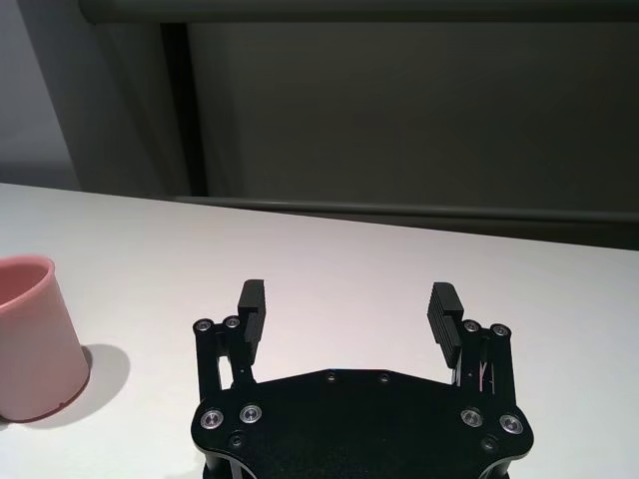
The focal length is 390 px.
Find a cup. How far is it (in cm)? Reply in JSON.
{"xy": [35, 340], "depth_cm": 22.4}
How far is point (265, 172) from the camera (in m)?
0.973
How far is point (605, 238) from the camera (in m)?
0.838
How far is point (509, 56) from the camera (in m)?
0.787
